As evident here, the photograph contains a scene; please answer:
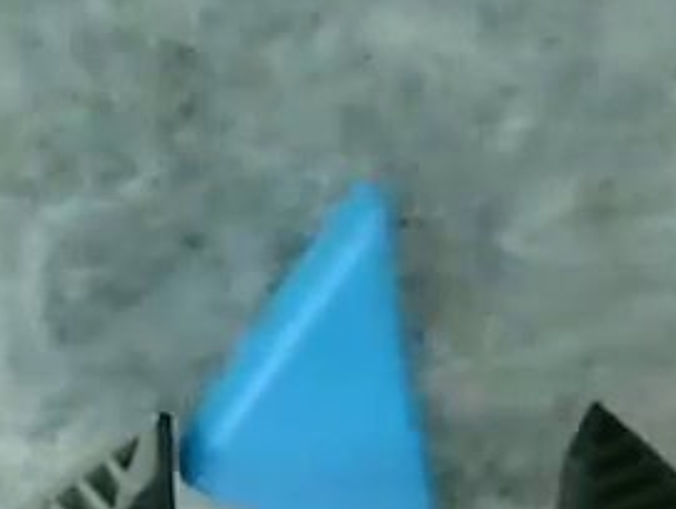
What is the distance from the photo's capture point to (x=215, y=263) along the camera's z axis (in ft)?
0.358

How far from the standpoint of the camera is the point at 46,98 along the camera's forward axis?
10.1 cm

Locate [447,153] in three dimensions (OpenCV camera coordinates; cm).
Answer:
(1.0, -0.9, 10.7)

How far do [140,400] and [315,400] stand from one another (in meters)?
0.020

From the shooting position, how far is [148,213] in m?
0.107

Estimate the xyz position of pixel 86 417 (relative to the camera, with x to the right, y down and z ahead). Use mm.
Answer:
(-26, 17, 115)

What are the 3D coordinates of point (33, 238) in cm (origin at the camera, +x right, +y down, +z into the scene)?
(-2.9, -0.2, 10.7)

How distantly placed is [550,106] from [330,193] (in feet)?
0.071

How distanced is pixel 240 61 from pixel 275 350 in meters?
0.026

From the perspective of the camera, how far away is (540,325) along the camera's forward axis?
11.6 cm

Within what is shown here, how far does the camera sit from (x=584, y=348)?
0.117 m

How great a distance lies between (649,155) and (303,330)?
0.036m

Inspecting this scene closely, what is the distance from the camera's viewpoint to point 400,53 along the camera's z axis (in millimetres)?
103

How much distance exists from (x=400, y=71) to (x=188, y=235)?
0.025 metres

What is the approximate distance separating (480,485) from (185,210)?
0.148ft

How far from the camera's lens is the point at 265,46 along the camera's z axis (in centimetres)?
10.1

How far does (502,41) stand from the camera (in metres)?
0.103

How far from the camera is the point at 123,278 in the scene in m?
0.109
